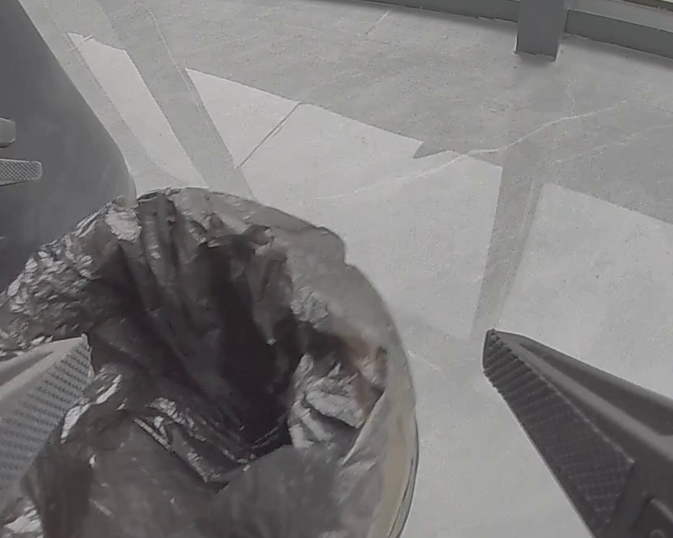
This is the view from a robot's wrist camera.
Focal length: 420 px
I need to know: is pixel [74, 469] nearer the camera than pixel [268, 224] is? No
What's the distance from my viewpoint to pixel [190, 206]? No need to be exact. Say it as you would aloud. Eight inches
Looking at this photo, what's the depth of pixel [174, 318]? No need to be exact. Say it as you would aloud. Nine inches
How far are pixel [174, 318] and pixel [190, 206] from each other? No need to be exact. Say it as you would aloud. Three inches
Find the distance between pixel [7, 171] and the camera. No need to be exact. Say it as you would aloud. Nine inches
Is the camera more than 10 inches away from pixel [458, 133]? Yes
